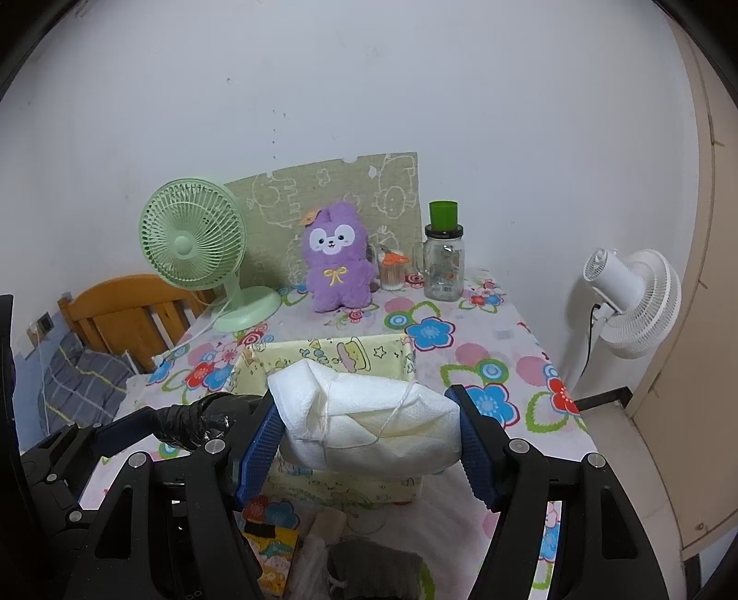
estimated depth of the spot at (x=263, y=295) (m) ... 0.619
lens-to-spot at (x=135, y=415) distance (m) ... 0.128
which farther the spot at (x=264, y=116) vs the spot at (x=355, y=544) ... spot at (x=264, y=116)
